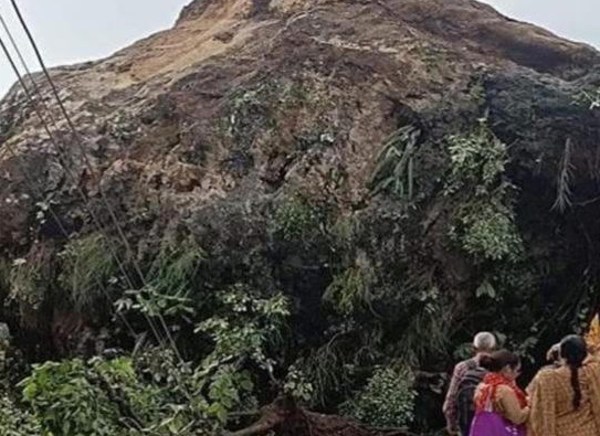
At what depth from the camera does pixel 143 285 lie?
1318 cm

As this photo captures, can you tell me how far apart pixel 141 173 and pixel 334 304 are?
126 inches

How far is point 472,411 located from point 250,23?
32.8ft

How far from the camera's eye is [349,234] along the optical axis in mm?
12788

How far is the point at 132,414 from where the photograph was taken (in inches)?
397

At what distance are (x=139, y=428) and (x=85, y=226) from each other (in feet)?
15.2

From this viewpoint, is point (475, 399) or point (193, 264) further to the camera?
point (193, 264)

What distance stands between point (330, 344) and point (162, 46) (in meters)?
7.51

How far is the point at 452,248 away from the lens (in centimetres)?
1297

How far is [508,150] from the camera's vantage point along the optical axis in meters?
13.3

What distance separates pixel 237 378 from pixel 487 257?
11.0ft

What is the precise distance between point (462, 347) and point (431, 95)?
3.28 m

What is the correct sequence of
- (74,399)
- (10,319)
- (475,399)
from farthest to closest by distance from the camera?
(10,319) > (74,399) > (475,399)

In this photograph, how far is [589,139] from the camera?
43.6ft

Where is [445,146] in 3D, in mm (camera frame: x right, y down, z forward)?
(1797, -885, 13338)

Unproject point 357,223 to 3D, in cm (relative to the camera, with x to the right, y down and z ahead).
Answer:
(68, 7, 1288)

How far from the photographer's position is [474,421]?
7119 millimetres

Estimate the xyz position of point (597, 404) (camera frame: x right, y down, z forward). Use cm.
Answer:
(184, 116, 664)

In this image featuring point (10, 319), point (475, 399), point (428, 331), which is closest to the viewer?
point (475, 399)

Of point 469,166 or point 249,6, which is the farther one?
point 249,6

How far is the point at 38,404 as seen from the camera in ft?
31.1

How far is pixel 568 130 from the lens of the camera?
13.3 meters
